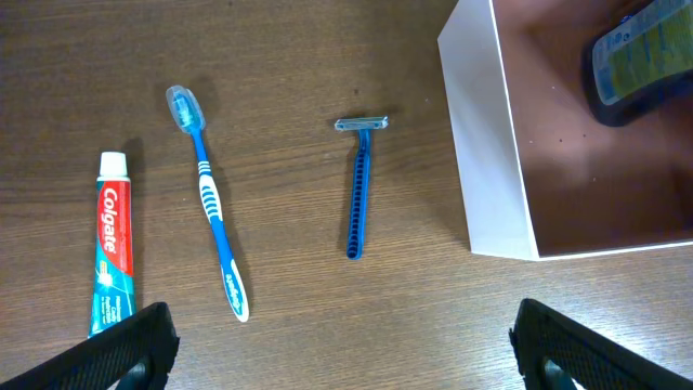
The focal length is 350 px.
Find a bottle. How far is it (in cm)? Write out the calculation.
Location: (636, 59)
Opposite edges: (623, 21), (663, 100)
Size in pixels = sqrt((663 - 623)^2 + (100 - 21)^2) = 89 px
Physical size ≈ 6.7 cm
Distance from the camera = focal length * physical size / size in pixels = 350 * 6.7 / 89 = 26.3 cm
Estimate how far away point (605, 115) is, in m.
0.298
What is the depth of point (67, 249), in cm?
27.3
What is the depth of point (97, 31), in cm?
29.7
